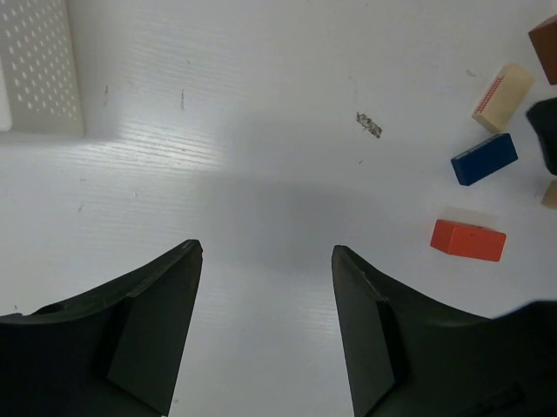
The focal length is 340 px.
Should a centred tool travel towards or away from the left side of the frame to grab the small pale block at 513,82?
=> away from
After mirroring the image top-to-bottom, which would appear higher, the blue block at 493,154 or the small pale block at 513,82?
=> the blue block
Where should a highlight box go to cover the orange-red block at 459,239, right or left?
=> right
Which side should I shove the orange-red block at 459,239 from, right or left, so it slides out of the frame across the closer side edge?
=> left
